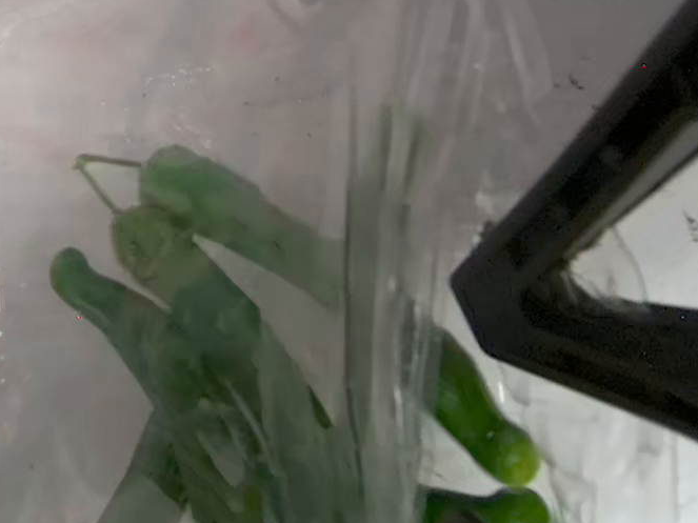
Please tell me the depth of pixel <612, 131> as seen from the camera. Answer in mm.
102 mm.
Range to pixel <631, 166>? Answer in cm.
10.3 cm.
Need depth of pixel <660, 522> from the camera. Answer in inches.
8.4 in.
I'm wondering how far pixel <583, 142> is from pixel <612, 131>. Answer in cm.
0.6 cm.
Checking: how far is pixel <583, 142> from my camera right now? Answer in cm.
10.7 cm.
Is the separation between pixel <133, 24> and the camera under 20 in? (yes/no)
Yes.
